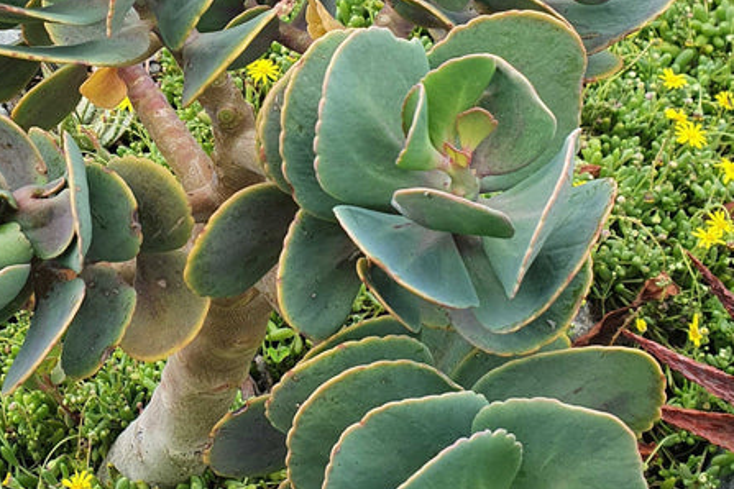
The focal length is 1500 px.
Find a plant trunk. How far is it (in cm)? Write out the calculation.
Pixel: (192, 394)
Endpoints: (137, 479), (258, 292)
Span in the image = sqrt((258 - 137)**2 + (479 - 292)**2) = 223 px
Real span ~ 9.7 cm
Distance = focal length * real span / span in the image = 1500 * 9.7 / 223 = 65.2 cm
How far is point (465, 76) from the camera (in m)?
0.423
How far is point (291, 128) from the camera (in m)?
0.435
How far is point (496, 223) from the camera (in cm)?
41.7
